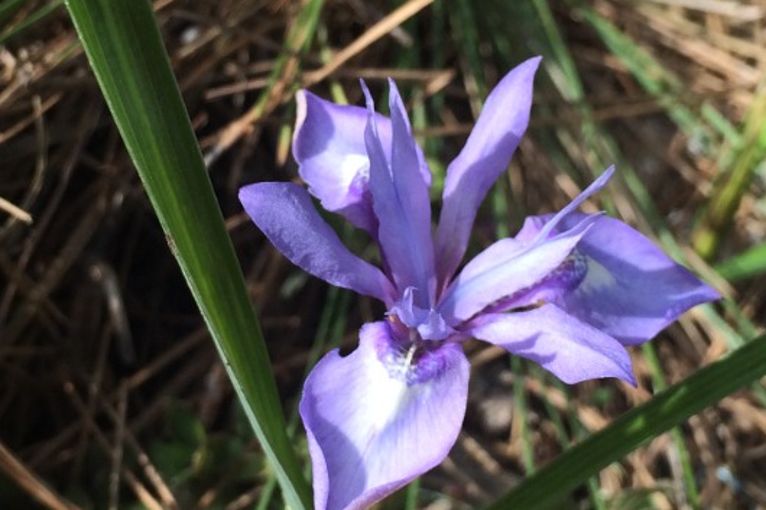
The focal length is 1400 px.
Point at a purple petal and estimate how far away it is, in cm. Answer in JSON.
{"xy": [379, 421], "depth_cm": 12.1}
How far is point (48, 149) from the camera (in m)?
0.204
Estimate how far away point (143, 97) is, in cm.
10.7
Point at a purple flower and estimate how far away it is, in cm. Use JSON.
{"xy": [438, 295], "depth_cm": 13.7}
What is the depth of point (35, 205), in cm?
20.3
